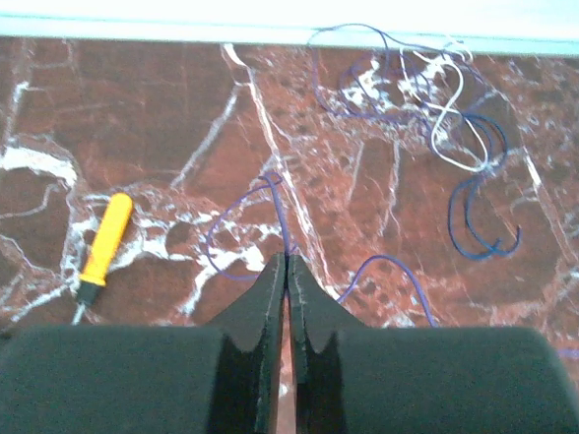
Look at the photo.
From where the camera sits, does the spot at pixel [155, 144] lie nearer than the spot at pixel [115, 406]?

no

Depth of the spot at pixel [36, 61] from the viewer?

33.0 cm

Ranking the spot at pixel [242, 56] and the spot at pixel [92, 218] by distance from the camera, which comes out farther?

the spot at pixel [242, 56]

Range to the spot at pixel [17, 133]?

31.0 cm

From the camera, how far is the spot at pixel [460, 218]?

38.7 cm

